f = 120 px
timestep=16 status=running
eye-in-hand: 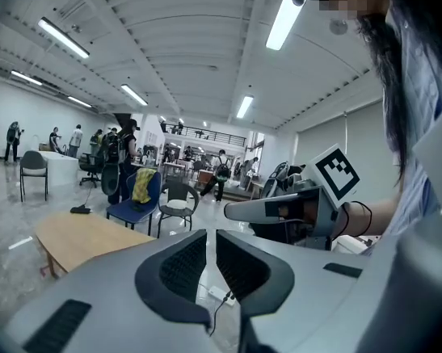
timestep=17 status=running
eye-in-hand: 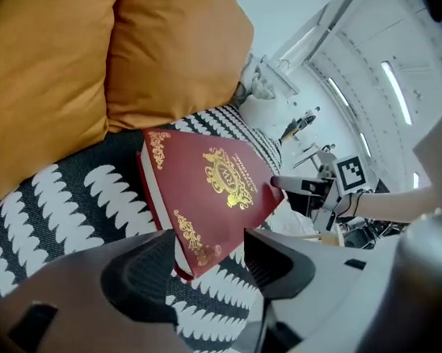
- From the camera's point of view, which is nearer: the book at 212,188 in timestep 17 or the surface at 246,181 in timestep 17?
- The book at 212,188 in timestep 17 is closer.
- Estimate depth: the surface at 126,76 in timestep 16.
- Looks like 2.0 m.
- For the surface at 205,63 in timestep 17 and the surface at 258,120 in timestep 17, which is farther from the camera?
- The farther one is the surface at 258,120 in timestep 17.
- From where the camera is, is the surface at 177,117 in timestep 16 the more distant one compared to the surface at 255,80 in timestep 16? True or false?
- true
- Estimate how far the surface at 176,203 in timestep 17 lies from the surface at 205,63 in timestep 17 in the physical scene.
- I'd say 0.3 m.
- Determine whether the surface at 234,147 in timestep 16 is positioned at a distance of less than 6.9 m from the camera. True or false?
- true
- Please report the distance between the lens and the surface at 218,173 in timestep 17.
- I'd estimate 0.2 m.
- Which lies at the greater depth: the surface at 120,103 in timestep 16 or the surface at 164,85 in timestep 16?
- The surface at 120,103 in timestep 16 is further.
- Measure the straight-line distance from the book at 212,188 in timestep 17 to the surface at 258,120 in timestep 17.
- 0.4 m or so.
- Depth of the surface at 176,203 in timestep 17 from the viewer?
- Close to 0.1 m.
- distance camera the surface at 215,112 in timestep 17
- Somewhere near 0.4 m.
